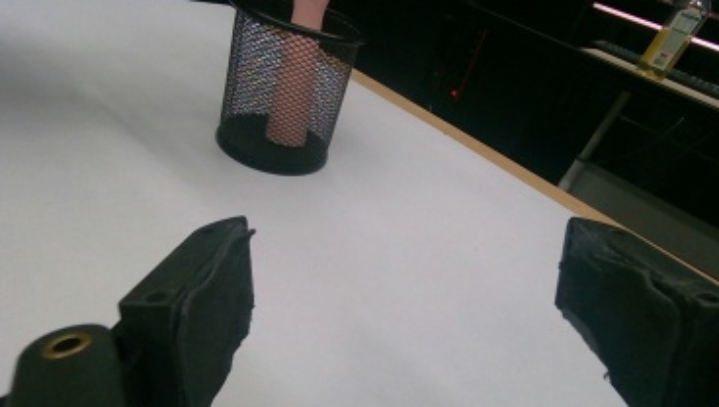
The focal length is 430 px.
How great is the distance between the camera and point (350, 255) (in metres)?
0.248

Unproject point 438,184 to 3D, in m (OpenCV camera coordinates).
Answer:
(0.067, -0.016, 0.359)

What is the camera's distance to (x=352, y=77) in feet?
1.973

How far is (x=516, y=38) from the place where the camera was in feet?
3.508

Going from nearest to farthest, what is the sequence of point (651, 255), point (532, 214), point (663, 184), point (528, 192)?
1. point (651, 255)
2. point (532, 214)
3. point (528, 192)
4. point (663, 184)

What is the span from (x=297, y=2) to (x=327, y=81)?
62mm

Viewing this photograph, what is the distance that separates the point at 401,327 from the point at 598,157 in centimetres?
161.8

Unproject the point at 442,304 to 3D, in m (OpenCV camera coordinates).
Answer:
(0.047, 0.056, 0.235)

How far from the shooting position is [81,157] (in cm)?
24.8

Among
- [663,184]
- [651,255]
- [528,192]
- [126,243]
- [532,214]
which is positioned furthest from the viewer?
[663,184]

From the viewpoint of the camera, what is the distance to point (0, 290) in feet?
0.547

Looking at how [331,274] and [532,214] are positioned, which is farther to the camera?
[532,214]

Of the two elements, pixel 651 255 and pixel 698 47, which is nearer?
pixel 651 255

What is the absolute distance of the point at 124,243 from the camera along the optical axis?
20.5 centimetres

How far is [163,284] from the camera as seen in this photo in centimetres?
6.6

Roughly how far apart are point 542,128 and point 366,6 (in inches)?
31.60

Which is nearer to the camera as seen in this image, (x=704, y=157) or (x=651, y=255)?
(x=651, y=255)

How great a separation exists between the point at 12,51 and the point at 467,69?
183.6cm

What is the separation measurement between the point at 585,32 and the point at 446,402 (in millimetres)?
1588

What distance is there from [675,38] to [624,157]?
1.871 feet

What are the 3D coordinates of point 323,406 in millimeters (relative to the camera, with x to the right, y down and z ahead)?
(-14, 80, 166)

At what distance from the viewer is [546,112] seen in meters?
1.597

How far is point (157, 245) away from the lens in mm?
210
